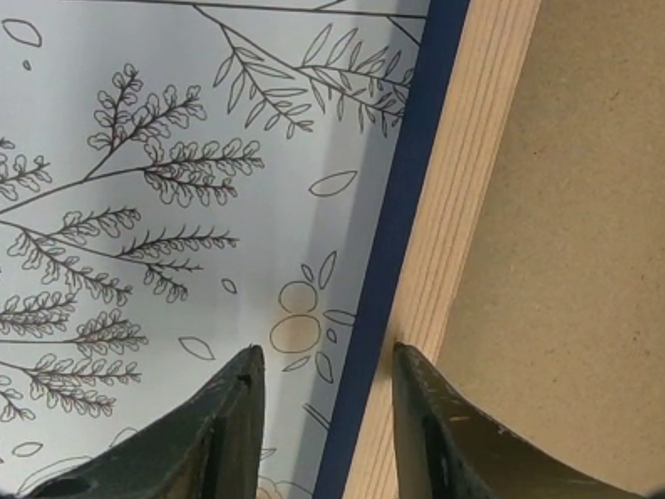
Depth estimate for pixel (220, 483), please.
87 millimetres.
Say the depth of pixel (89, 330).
148 millimetres.
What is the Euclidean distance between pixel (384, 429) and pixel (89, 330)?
71 millimetres.
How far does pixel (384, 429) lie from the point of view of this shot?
152 millimetres.
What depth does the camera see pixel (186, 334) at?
155 millimetres.
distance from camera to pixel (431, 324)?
147 millimetres.
